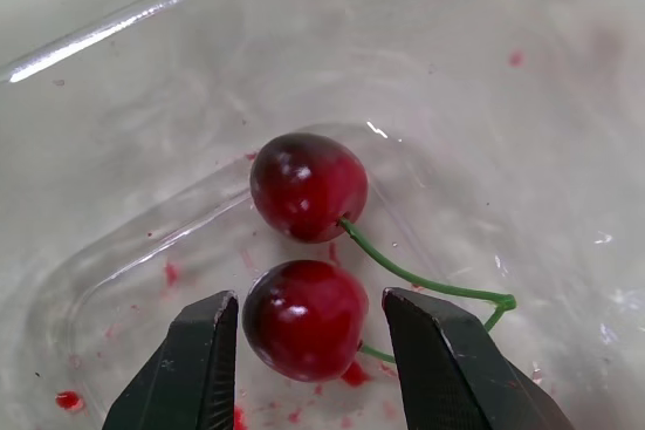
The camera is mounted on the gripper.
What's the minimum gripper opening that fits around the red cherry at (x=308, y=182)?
30 mm
